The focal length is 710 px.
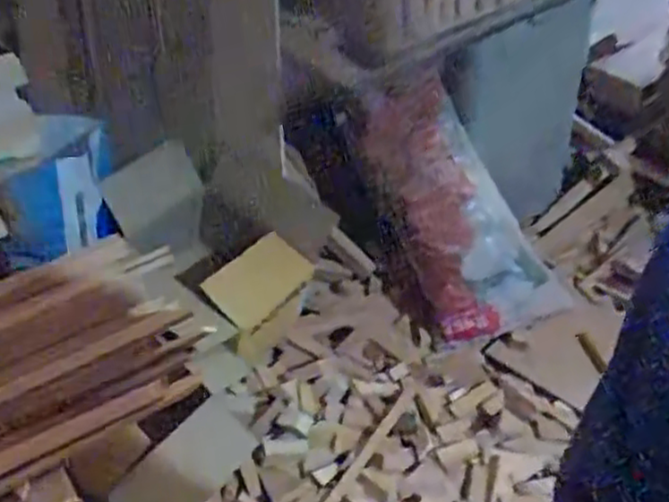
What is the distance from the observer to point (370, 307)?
1.882 m

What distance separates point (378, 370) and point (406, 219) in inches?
15.58

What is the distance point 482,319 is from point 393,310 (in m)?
0.229

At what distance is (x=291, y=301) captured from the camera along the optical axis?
176.6cm

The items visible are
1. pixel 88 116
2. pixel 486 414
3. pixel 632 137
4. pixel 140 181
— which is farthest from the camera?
pixel 632 137

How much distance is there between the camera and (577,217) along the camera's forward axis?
7.992ft

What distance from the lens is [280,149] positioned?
167.7 cm

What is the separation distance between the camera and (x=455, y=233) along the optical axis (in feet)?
6.066

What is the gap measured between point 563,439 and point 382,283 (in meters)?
0.579

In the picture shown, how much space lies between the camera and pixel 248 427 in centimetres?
154.9

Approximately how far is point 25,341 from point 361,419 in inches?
41.23

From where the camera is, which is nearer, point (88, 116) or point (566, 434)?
point (88, 116)

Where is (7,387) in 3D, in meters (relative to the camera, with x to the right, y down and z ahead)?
(-0.353, 0.147, 0.744)

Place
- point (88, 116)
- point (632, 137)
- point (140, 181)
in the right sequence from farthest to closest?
1. point (632, 137)
2. point (140, 181)
3. point (88, 116)

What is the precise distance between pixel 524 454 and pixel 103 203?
108.2 centimetres

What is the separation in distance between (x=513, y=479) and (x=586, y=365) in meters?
0.402

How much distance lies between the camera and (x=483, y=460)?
161.3 centimetres

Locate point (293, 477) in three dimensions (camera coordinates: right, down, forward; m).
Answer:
(-0.090, 0.492, 1.536)

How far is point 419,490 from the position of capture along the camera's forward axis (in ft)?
5.074

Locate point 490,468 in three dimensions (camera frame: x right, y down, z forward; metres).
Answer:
(0.347, 0.485, 1.601)

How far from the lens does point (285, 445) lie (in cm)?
156.7
